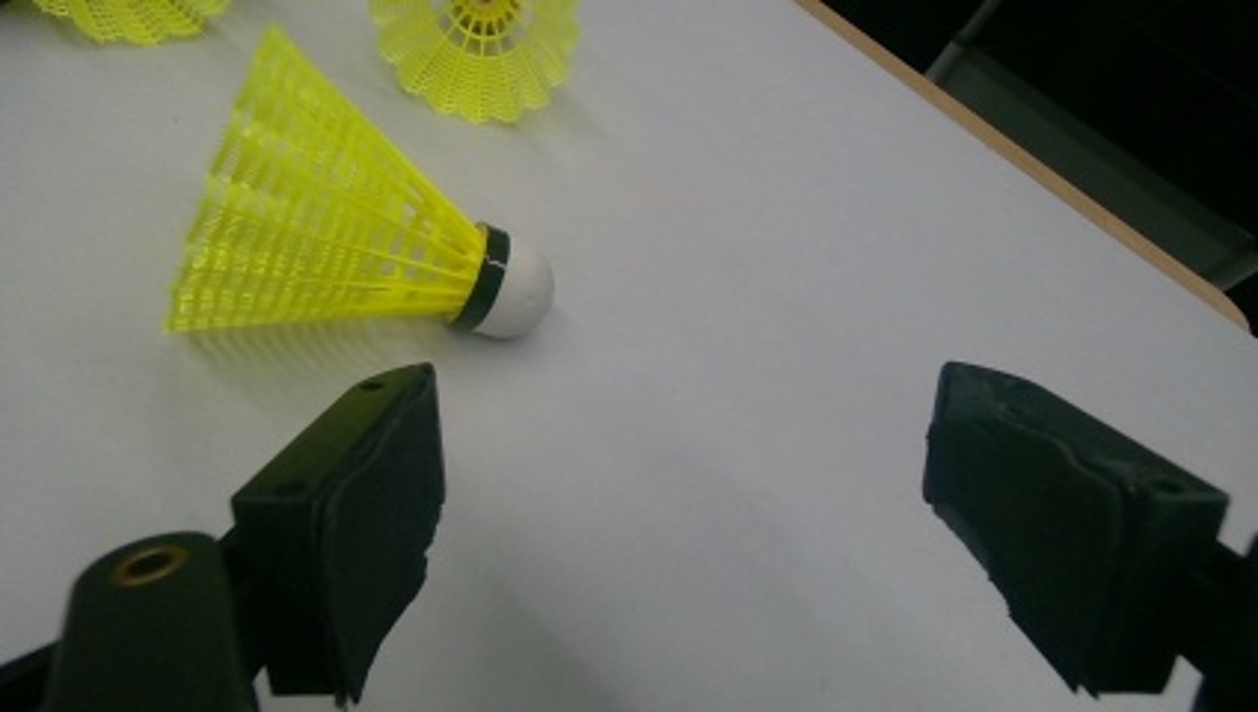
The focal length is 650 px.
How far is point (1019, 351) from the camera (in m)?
0.261
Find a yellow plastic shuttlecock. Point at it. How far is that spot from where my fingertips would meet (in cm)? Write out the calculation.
Where the fingertips would meet: at (678, 405), depth ~ 11.2 cm
Yellow plastic shuttlecock: at (330, 238), depth ~ 12.6 cm
Forward = object depth - fingertip depth = 12.6 - 11.2 = 1.4 cm
Right of the fingertips ~ -6.7 cm
Down from the fingertips ~ -3.2 cm
Straight-line distance = sqrt(forward**2 + right**2 + down**2) = sqrt(1.4**2 + (-6.7)**2 + (-3.2)**2) = 7.6 cm
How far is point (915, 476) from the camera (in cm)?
19.9
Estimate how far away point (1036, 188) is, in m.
0.364
